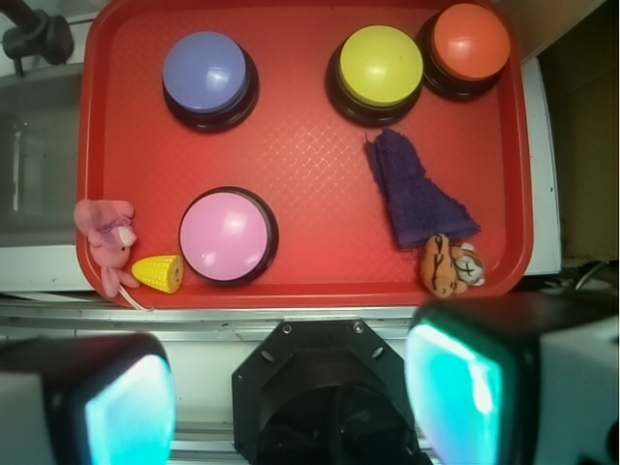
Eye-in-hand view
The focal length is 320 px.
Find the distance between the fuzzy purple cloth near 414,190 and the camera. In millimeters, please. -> 273
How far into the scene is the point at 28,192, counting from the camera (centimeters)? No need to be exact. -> 29
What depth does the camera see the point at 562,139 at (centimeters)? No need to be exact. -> 29
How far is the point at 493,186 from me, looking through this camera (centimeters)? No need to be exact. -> 29
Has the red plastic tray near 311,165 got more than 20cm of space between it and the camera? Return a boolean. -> True
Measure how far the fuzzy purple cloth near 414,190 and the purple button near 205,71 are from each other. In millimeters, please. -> 200
